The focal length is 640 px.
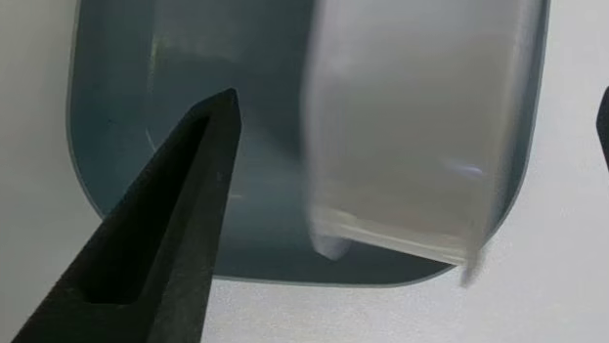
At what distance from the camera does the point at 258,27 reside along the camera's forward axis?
19.8 centimetres

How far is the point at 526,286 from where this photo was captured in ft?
0.755

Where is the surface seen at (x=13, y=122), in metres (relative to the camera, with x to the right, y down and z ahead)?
(-0.084, -0.015, 0.192)

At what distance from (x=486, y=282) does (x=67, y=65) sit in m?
0.157

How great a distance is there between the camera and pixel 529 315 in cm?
23.1

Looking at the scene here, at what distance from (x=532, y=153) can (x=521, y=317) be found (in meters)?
0.061

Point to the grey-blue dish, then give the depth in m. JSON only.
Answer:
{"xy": [123, 74], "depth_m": 0.190}

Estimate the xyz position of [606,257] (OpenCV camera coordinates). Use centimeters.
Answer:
(11.6, 3.3, 23.6)

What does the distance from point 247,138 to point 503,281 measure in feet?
0.352

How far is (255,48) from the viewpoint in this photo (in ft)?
0.650

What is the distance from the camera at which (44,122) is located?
19.4 cm

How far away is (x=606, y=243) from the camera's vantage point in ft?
0.771

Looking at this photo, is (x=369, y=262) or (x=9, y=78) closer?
(x=9, y=78)

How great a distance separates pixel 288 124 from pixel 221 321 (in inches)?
2.64

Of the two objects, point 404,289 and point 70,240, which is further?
point 404,289

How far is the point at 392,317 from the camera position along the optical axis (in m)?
0.221

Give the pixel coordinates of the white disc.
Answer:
(424, 65)

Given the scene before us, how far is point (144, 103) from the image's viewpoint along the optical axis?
19.3 centimetres
